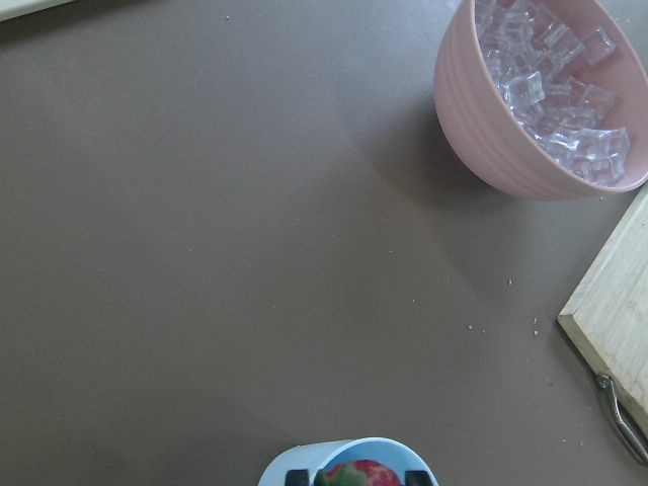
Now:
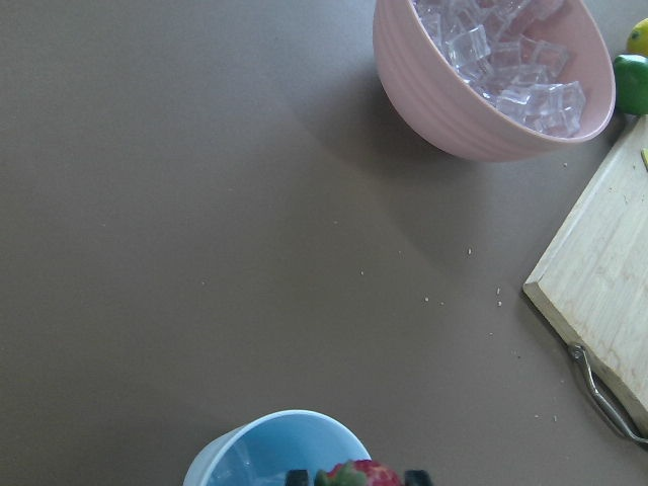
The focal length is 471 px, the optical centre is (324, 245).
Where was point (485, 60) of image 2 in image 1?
[538, 103]
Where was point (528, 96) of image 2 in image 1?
[577, 141]
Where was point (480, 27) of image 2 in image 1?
[537, 73]
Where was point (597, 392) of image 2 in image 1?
[621, 420]
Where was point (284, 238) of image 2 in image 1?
[345, 265]
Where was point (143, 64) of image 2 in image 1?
[225, 97]
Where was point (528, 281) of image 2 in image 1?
[562, 313]
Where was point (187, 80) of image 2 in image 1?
[263, 113]
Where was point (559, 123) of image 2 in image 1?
[604, 167]
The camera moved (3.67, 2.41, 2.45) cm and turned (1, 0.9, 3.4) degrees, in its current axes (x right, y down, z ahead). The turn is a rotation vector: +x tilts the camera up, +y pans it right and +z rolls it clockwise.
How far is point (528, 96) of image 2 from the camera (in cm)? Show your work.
In image 1: (577, 141)
Lens distortion: small
With the camera's turn undone = (577, 141) rotated by (-1, -0.9, -3.4) degrees = (560, 136)
Disparity in y = 136 - 96 = 40 px
Pixels from centre = 136 - 245 = -109 px
Depth = (focal length * move down - pixels from centre * move ahead) / disparity = (471 * 2.41 - (-109) * 2.45) / 40 = (1135.11 - (-267.05)) / 40 = 1402.16 / 40 = 35.1 cm
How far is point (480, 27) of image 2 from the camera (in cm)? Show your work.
In image 1: (537, 73)
Lens distortion: small
With the camera's turn undone = (537, 73) rotated by (-1, -0.9, -3.4) degrees = (517, 71)
Disparity in y = 71 - 27 = 44 px
Pixels from centre = 71 - 245 = -174 px
Depth = (focal length * move down - pixels from centre * move ahead) / disparity = (471 * 2.41 - (-174) * 2.45) / 44 = (1135.11 - (-426.3)) / 44 = 1561.41 / 44 = 35.5 cm
